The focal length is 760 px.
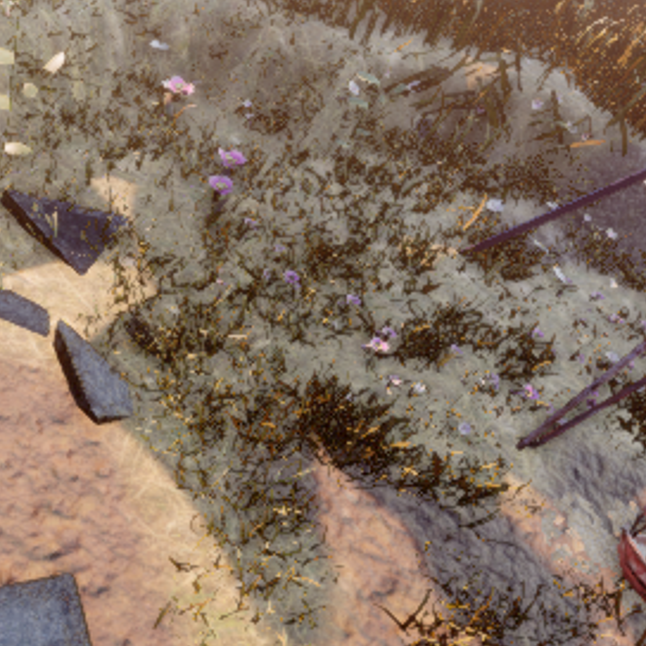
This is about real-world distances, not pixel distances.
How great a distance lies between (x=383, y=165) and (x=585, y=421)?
16.4ft

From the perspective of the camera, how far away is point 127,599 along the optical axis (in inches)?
218

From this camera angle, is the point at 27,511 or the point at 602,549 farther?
the point at 602,549

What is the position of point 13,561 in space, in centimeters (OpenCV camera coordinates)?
(-234, 182, 532)

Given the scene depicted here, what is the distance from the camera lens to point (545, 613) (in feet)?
23.8

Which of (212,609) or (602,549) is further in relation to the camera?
(602,549)

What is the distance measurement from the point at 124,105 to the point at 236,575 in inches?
305

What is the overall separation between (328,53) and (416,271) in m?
4.63

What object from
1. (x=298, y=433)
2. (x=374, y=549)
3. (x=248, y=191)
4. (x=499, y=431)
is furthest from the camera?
(x=248, y=191)

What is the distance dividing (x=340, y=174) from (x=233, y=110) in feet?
6.95

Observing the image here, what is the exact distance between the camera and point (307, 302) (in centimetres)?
891

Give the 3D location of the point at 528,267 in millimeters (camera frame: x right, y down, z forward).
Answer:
(2813, -752, 11965)

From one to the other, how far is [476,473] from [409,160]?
23.4 ft

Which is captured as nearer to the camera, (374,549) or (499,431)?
(374,549)

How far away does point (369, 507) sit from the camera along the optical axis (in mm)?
7359

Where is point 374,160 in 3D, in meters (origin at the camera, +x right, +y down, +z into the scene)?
(0.69, -2.53, 12.69)

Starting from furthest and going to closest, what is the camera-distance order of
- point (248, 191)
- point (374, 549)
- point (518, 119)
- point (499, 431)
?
point (518, 119)
point (248, 191)
point (499, 431)
point (374, 549)

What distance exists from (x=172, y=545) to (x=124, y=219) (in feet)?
14.9

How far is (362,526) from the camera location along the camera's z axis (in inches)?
281

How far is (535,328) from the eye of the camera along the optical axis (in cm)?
1039

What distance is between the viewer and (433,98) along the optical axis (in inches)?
537

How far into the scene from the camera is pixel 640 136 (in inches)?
610

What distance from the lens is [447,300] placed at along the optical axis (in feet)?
35.3
